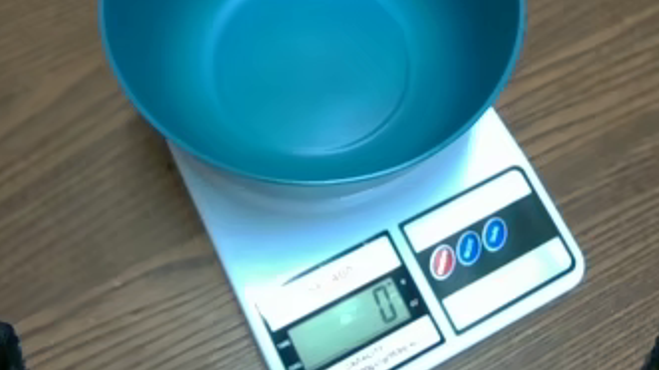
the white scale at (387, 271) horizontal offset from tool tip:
0.020 m to the right
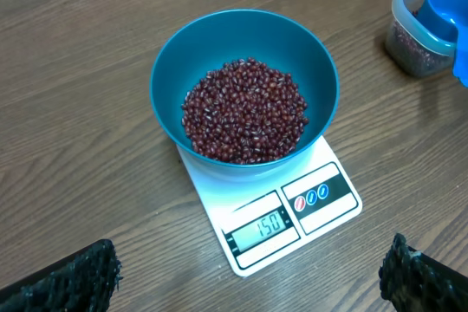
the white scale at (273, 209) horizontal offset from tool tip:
0.018 m to the right
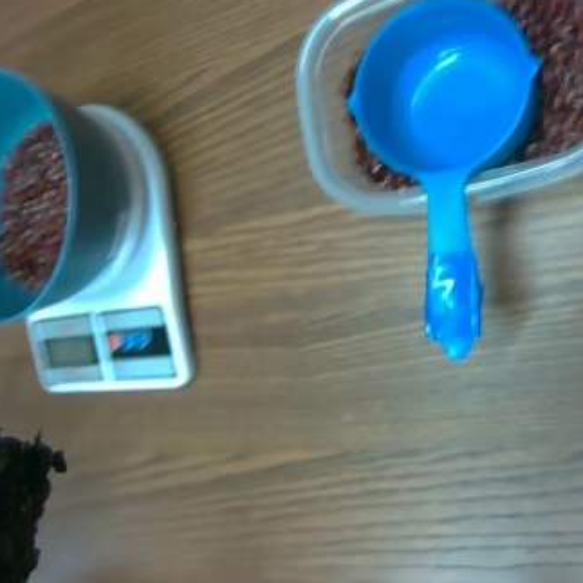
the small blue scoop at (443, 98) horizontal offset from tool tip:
0.057 m to the right
